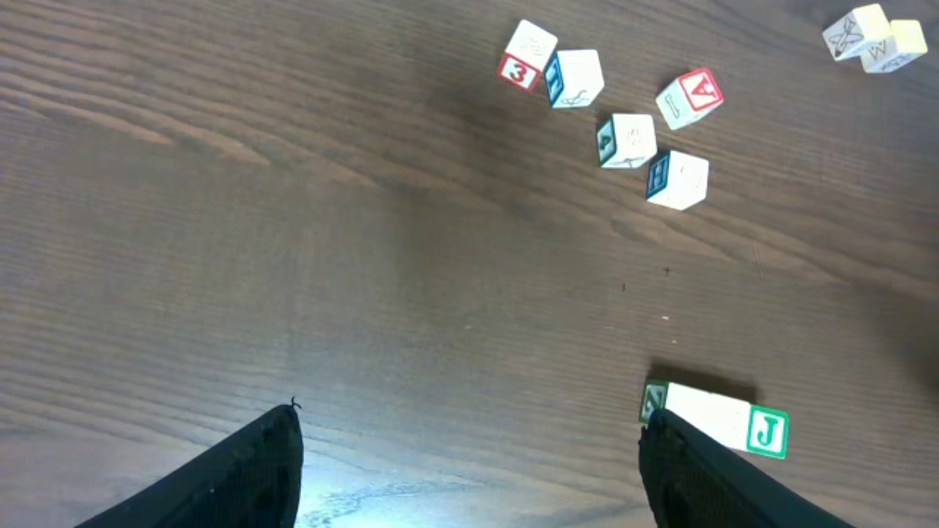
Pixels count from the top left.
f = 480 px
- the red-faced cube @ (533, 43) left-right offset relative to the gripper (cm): 4.2 to the right
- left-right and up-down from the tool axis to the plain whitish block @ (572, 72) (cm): 6.9 to the right; 4.7 up
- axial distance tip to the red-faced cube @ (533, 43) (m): 0.286
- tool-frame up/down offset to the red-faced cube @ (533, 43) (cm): 6.6 up
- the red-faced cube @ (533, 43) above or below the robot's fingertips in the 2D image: above
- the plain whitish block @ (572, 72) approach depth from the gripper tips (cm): 28.0
